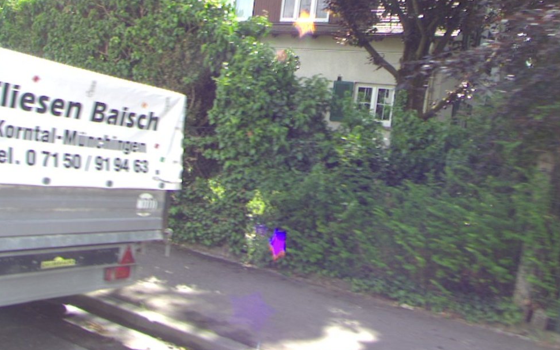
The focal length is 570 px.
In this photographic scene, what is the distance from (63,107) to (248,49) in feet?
11.5

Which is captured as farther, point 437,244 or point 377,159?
point 377,159

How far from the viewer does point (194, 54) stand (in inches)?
282

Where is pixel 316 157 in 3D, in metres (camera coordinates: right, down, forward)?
(0.42, -0.20, 6.60)

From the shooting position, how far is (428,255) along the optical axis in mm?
5652

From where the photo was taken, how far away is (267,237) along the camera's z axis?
21.0ft

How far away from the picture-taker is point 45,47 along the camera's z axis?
820 centimetres

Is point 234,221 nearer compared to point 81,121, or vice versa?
point 81,121

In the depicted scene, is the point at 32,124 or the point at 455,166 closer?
the point at 32,124

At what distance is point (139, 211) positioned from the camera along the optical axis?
4.14 m

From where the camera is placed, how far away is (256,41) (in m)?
7.79

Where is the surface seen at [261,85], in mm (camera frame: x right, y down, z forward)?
(-213, -976, 6418)

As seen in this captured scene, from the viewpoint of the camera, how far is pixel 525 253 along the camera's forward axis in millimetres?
5108

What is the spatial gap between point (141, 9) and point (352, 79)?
9.33m

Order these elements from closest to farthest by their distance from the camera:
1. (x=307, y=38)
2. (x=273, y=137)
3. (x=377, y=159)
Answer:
(x=273, y=137) → (x=377, y=159) → (x=307, y=38)

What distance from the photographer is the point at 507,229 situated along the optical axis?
5.11m

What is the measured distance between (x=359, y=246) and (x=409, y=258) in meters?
0.57

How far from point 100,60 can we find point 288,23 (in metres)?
9.64

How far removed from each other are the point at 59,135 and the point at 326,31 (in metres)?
13.3

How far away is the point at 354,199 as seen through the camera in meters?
5.98

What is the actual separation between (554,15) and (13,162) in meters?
3.46

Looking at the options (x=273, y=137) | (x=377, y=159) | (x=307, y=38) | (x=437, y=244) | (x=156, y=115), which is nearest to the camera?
(x=156, y=115)

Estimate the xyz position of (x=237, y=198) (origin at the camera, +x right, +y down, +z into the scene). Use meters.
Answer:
(-0.49, 0.26, 6.55)
